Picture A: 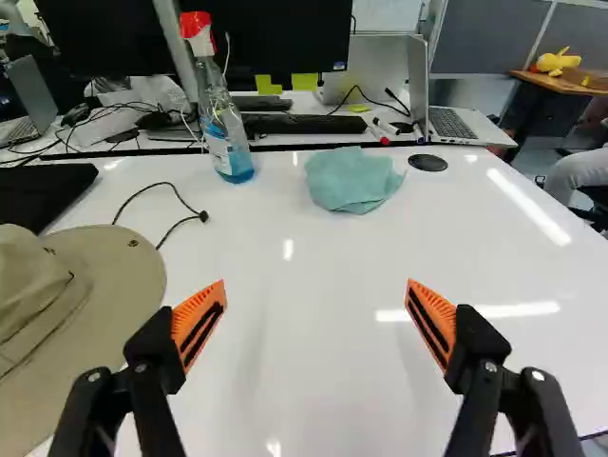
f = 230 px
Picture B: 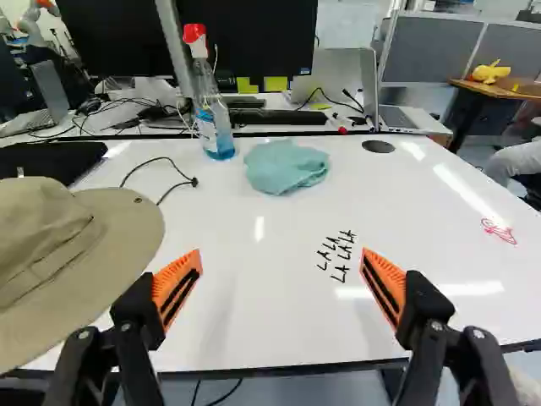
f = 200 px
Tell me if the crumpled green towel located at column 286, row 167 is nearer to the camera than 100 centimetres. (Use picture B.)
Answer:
Yes.
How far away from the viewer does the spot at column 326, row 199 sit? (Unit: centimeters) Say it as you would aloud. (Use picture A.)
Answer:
Forty centimetres.
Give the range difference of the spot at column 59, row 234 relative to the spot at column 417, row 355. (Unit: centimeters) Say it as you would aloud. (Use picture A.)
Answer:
Thirteen centimetres.
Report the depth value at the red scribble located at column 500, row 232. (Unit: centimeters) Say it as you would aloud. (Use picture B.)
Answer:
Thirty-three centimetres.
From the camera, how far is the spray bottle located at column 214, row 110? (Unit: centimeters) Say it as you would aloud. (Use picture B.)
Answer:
Forty-one centimetres.
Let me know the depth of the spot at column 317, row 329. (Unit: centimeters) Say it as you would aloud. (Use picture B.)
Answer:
Twenty-one centimetres.
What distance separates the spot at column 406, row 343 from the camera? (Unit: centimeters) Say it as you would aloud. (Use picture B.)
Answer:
Twelve centimetres.
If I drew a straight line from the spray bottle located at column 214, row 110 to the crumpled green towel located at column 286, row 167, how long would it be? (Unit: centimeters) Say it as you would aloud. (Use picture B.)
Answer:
Nineteen centimetres.
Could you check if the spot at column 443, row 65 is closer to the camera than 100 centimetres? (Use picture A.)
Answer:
No.
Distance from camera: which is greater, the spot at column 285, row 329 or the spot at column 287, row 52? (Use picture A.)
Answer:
The spot at column 287, row 52.
